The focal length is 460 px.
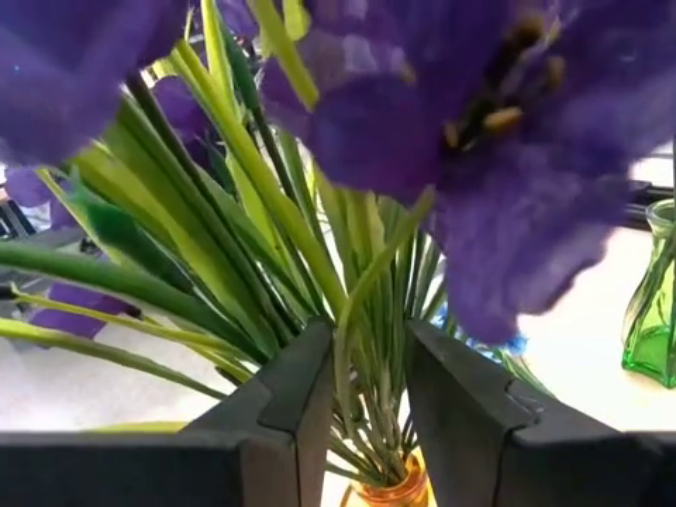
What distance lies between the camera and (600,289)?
0.440 meters

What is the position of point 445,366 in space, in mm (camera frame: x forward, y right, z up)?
(79, 19, -20)

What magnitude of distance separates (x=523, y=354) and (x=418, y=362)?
330 millimetres

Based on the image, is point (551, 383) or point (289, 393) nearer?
point (289, 393)

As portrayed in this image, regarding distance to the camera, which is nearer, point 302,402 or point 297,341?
point 302,402

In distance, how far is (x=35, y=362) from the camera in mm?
2310

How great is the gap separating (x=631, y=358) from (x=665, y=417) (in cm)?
4.9

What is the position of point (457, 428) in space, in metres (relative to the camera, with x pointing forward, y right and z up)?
(0.073, 0.019, -0.028)

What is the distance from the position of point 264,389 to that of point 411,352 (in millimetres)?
38

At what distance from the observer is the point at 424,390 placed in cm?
8.8

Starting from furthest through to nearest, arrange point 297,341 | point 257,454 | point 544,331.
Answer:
point 544,331 > point 297,341 > point 257,454

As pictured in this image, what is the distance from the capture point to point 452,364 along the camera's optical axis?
7.9 centimetres

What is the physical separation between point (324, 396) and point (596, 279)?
45.3 centimetres

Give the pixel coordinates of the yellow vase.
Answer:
[390, 495]

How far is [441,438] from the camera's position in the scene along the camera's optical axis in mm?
81

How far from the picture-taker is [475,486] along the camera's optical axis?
0.068 meters

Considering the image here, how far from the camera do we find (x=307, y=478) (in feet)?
0.220

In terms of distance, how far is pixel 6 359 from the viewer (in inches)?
94.69
